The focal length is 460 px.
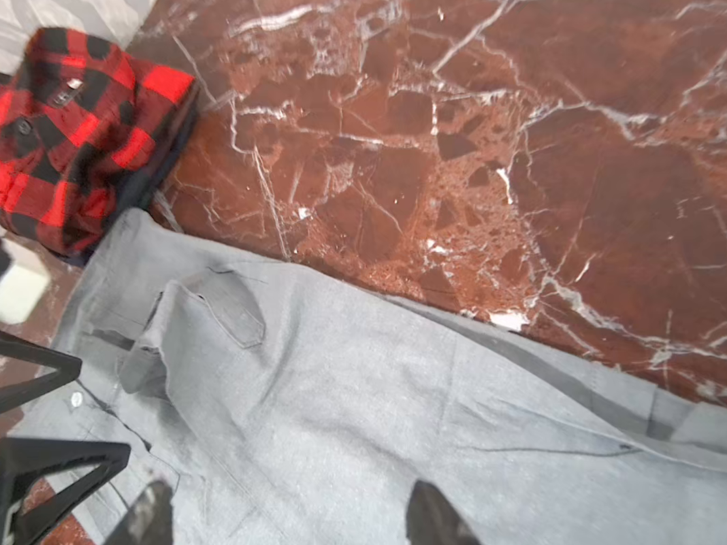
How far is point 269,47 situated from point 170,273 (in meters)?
0.243

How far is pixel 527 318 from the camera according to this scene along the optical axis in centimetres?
31.0

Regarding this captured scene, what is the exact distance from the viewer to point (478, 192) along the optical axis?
344 millimetres

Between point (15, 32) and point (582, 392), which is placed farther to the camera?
point (15, 32)

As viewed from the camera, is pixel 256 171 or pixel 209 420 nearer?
pixel 209 420

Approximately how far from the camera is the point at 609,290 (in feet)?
0.994

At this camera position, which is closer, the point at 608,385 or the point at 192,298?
the point at 608,385

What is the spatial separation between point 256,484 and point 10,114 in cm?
41.2

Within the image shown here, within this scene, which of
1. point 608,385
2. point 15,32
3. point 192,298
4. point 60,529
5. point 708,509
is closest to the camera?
point 708,509

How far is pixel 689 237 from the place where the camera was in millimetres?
301

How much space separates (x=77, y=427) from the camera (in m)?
0.356

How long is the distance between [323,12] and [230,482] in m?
0.409

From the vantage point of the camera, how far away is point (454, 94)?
0.375 metres

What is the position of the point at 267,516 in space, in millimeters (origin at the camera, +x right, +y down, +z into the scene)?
(-65, 148, 303)

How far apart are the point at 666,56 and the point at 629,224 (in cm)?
11.7

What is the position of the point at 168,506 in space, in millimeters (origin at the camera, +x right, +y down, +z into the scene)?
(-39, 43, 87)

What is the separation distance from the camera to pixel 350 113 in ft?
1.312

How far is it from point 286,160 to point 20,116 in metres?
0.269

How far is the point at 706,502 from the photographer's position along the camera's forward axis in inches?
9.62

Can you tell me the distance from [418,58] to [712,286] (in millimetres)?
251

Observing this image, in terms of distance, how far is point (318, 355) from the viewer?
1.085 ft

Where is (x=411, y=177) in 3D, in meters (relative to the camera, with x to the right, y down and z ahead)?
(0.033, -0.069, 0.363)

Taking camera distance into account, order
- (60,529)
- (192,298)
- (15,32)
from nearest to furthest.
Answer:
1. (192,298)
2. (60,529)
3. (15,32)
